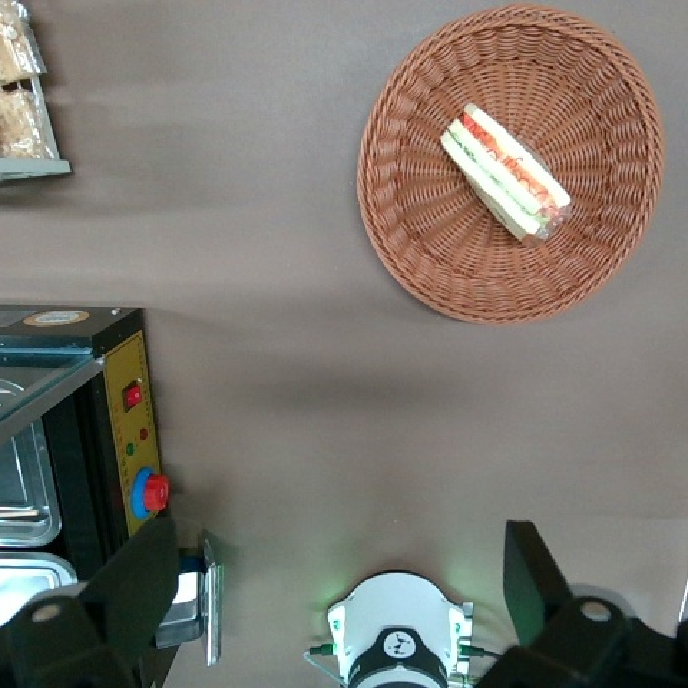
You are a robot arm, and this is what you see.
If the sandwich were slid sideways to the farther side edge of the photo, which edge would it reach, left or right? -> left
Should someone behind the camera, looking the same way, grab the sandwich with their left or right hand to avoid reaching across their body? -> right
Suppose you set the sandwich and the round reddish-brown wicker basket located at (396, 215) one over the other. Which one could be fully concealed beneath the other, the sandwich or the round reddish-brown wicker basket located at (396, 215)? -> the sandwich
